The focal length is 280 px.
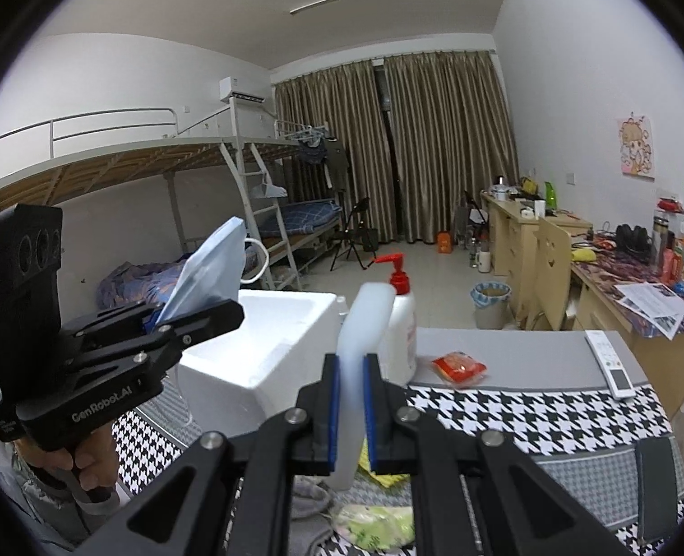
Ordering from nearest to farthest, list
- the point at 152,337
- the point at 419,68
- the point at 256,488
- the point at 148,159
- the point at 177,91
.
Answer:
the point at 256,488
the point at 152,337
the point at 148,159
the point at 177,91
the point at 419,68

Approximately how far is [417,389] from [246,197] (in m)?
1.795

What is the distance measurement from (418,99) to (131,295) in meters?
3.726

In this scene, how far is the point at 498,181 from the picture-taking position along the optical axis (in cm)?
291.5

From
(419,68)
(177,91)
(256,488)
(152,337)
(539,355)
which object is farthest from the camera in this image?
(419,68)

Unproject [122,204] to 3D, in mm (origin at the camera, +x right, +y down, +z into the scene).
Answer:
(-1893, -659, 1765)

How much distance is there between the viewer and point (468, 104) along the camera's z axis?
2780 millimetres

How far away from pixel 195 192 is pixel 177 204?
0.278 metres

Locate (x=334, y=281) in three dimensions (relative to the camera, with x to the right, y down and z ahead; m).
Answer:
(-0.077, 0.035, 2.857)

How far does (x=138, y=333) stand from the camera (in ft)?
0.494

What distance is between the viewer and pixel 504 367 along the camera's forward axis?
377 mm

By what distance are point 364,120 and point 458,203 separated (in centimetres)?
168.6

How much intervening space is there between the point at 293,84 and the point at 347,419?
4.516 meters

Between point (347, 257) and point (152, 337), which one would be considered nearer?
point (152, 337)

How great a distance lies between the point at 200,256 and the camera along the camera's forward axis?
16.0cm

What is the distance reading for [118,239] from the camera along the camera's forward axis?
5.773ft

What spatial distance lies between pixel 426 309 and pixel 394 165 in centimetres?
235.3

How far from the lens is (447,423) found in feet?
1.008

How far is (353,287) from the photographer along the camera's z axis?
8.707ft

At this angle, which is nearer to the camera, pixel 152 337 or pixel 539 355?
pixel 152 337

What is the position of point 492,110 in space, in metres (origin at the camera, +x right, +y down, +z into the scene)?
(1.893, -2.176, 2.690)

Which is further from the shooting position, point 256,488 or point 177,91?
point 177,91

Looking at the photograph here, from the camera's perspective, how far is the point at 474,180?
10.361 feet
